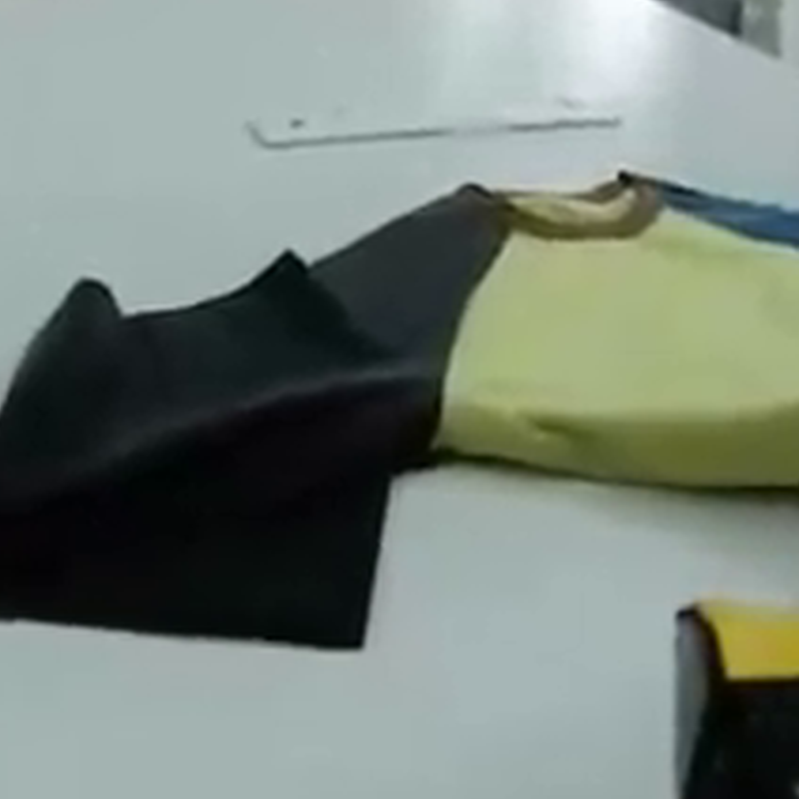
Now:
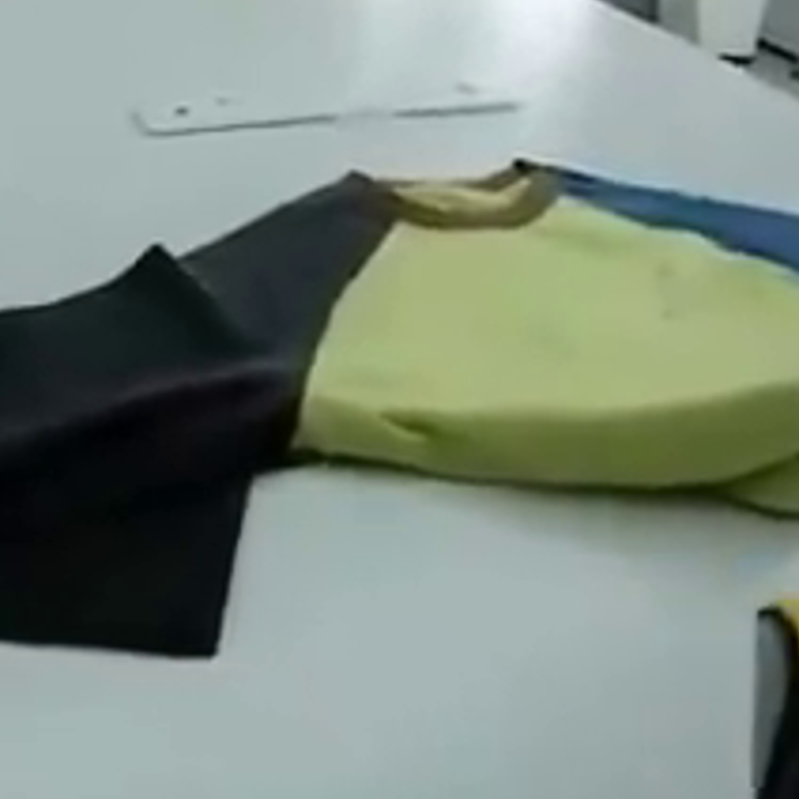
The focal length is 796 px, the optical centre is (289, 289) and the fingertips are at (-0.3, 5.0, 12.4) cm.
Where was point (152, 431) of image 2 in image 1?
[295, 430]
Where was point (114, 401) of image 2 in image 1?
[257, 401]
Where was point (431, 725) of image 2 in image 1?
[569, 713]
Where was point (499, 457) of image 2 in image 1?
[631, 458]
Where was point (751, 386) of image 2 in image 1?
out of view
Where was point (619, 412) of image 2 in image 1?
[741, 415]
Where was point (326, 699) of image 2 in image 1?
[468, 688]
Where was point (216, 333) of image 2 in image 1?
[350, 337]
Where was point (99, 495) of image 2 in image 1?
[247, 492]
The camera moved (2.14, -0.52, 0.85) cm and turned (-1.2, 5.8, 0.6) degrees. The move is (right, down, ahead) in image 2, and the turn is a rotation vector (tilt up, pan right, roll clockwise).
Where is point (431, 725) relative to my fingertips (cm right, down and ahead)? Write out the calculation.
In image 1: (569, 713)
Lens distortion: too large to triangulate
Depth ≈ 19.3 cm
Right of the camera ≈ 3.9 cm
Down from the camera ≈ 12.0 cm
Offset = (right, down, depth) − fingertips = (3.9, 12.0, 19.3) − (-0.3, 5.0, 12.4) = (4.2, 7.0, 6.9) cm
Would closing now pinch that exact spot? no
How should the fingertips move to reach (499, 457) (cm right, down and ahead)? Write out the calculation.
In image 1: (631, 458)
Lens distortion: too large to triangulate
Depth ≈ 26.7 cm
Right of the camera ≈ 7.3 cm
Down from the camera ≈ 5.9 cm
Offset = (right, down, depth) − fingertips = (7.3, 5.9, 26.7) − (-0.3, 5.0, 12.4) = (7.6, 0.9, 14.3) cm
Would closing now pinch that exact spot? no
